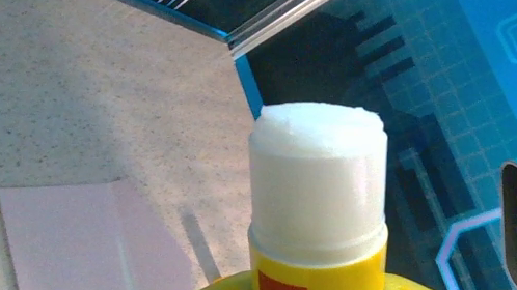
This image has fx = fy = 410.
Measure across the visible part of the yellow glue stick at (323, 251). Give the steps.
Real size ≈ 2.3 cm
Edges: (251, 251), (385, 251)
Size in pixels = 385 - 251 = 134 px
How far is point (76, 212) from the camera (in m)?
0.392
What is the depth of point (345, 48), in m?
0.768
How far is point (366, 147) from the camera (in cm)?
6.2
